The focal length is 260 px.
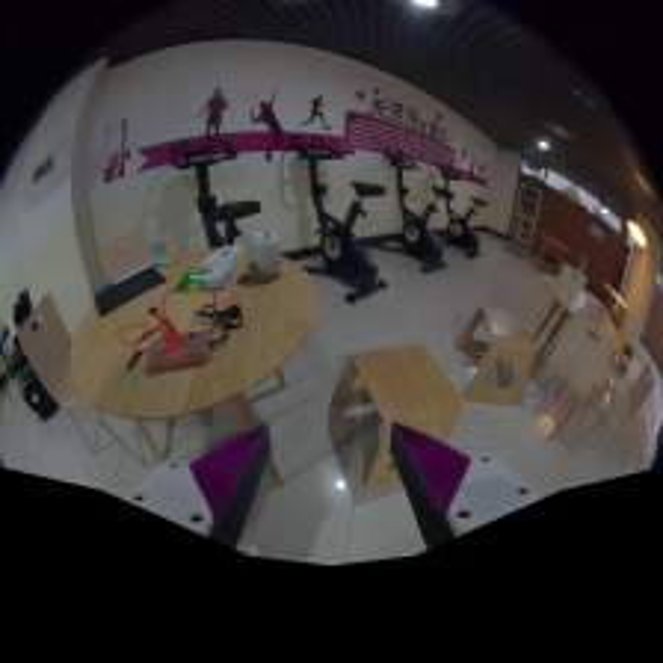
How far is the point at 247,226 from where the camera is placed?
235.9 cm

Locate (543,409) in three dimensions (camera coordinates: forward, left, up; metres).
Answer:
(1.377, -1.601, -0.602)

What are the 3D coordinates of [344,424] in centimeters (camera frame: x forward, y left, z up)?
(131.2, -6.9, -50.0)

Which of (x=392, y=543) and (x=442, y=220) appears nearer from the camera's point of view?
(x=392, y=543)

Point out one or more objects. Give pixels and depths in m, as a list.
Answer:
- round wooden table [229,365]: 0.533 m
- small wooden table [401,380]: 0.981 m

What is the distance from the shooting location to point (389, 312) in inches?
86.41

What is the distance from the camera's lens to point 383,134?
101.90 inches

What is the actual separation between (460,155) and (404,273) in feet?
10.971

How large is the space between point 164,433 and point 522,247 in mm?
8289

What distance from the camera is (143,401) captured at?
1.373 ft

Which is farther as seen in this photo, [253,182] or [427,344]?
[253,182]

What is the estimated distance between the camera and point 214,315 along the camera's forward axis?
2.087 ft

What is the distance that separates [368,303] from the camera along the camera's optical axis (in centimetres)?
227.5

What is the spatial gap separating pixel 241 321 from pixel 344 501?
3.003ft

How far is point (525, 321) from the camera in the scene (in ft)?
7.740

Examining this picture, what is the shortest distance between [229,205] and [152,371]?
109.5 centimetres

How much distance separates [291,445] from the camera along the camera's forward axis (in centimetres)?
119.1

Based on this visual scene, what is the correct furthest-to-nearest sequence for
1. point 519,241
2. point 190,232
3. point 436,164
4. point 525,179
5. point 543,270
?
point 519,241 > point 525,179 > point 543,270 > point 436,164 > point 190,232
